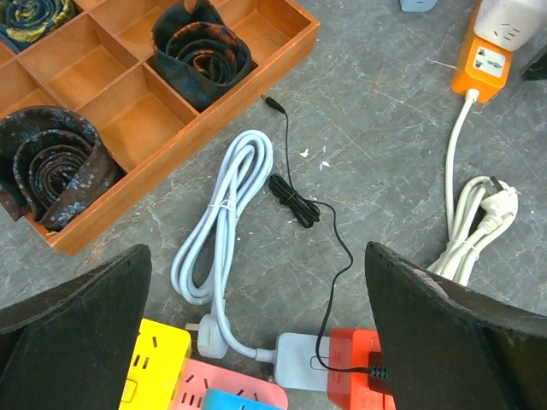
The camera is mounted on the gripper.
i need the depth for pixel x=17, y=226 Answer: Somewhere near 341 mm.
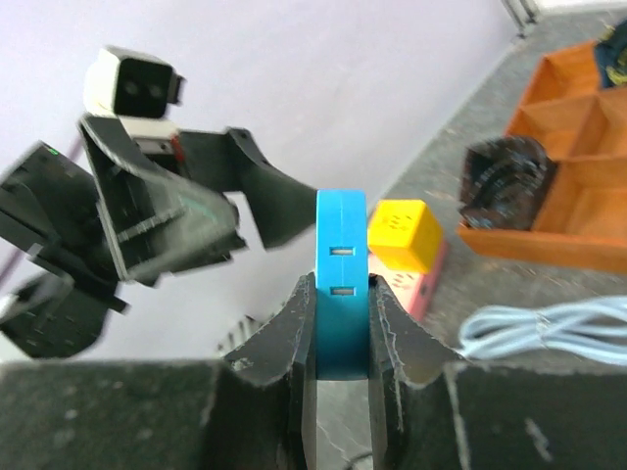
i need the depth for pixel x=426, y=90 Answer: Somewhere near 713 mm.
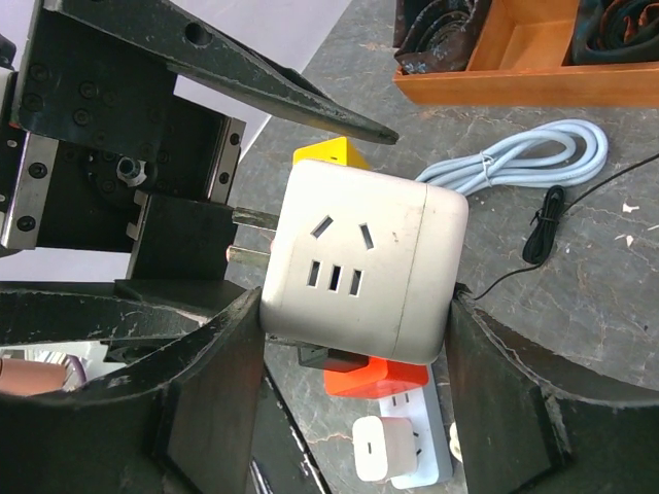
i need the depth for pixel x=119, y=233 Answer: Somewhere near 203 mm.
